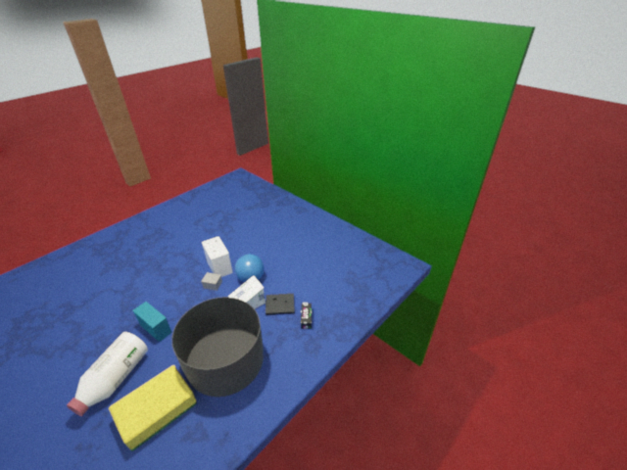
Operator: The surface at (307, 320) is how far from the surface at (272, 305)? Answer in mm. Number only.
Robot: 92
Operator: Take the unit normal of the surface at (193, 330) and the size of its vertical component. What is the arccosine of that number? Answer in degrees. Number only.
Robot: 88
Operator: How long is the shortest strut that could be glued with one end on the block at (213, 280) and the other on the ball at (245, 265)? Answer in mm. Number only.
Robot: 35
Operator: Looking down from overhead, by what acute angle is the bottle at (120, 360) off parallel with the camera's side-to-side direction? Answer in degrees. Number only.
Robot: 69
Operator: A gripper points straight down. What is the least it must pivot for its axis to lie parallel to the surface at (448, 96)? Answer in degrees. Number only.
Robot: 0
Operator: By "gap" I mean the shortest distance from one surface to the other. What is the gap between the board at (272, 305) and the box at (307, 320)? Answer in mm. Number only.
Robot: 15
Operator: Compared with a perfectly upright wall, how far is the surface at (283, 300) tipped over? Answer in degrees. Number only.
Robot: 90
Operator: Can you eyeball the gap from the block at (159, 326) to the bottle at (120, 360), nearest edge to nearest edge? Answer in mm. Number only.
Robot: 30
